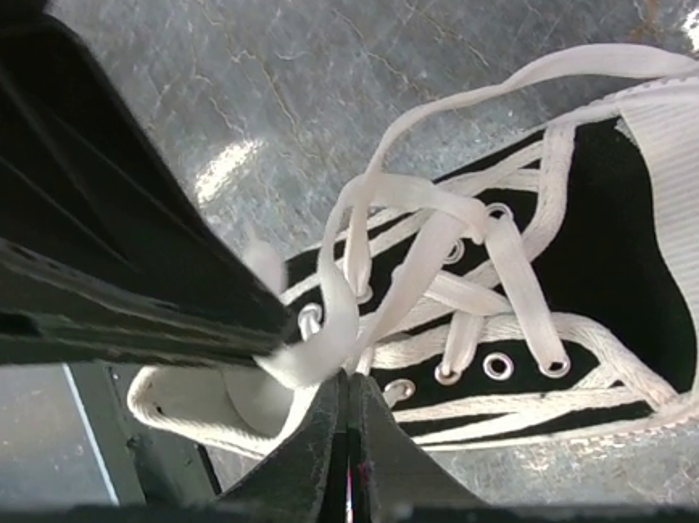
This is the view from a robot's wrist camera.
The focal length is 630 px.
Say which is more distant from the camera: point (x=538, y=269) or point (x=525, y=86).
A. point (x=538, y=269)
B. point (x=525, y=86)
B
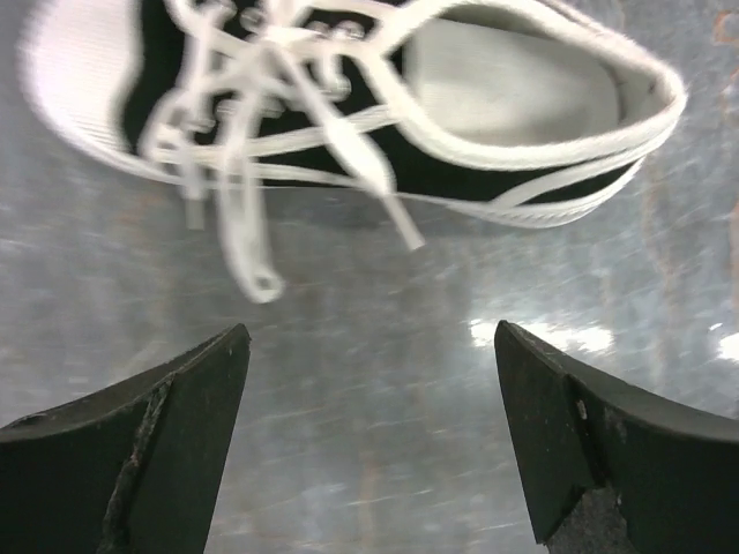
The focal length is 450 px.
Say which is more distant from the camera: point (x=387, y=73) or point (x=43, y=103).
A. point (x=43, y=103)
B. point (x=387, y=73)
A
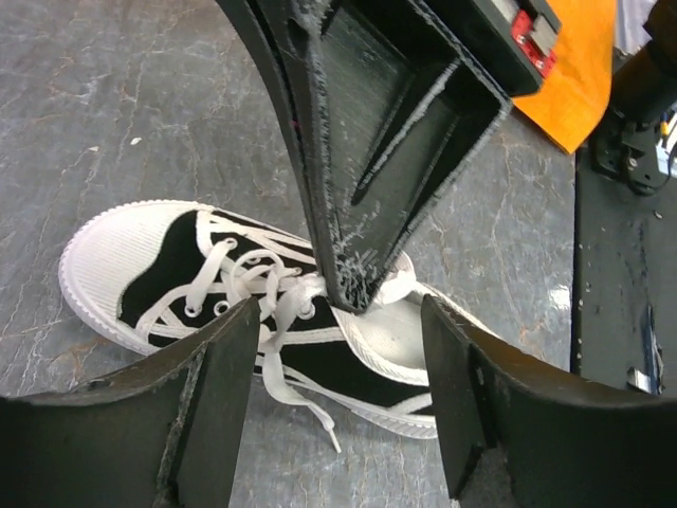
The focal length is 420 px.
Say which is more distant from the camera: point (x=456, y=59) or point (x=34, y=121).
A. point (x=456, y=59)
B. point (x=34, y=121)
B
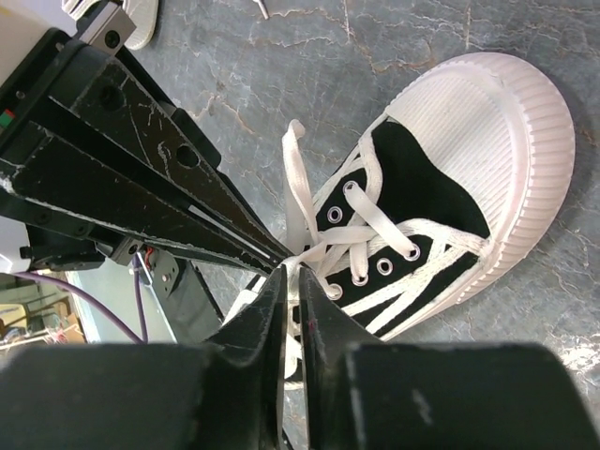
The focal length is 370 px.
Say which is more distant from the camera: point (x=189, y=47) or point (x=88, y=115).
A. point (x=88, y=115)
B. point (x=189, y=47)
B
